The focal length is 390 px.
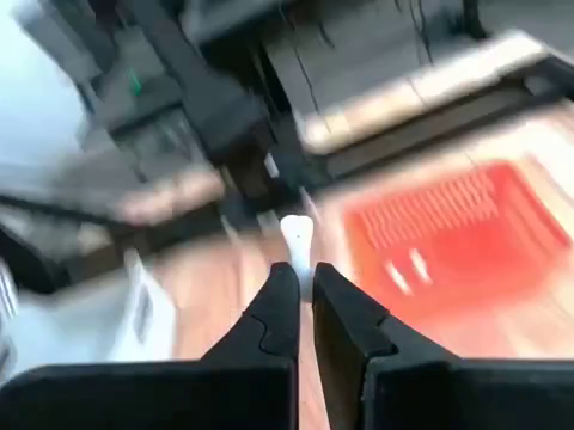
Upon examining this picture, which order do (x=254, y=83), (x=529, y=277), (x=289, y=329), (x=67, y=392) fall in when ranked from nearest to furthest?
(x=67, y=392), (x=289, y=329), (x=529, y=277), (x=254, y=83)

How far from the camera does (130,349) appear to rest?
0.338 metres

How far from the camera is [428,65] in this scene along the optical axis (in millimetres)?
2152

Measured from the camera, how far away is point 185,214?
0.546m

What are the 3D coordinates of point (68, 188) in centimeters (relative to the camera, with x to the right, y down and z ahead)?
(-175.4, -21.6, 304.4)

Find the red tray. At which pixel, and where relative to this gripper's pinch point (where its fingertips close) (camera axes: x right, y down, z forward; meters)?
(459, 233), offset (0.154, -0.001, 0.257)

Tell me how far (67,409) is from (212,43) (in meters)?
0.817

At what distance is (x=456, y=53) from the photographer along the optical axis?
2129mm

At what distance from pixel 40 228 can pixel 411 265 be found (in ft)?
2.146

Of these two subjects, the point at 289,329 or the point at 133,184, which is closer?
the point at 289,329

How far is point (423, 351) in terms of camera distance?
0.201 ft

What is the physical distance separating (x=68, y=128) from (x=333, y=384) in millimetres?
3475

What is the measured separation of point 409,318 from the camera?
332 millimetres

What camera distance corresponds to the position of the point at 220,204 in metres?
0.523

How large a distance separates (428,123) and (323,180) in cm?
15.0

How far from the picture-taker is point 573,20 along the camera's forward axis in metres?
1.947

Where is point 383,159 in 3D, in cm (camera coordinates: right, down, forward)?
(11.6, -6.7, 47.4)

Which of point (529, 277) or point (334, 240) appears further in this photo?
point (334, 240)
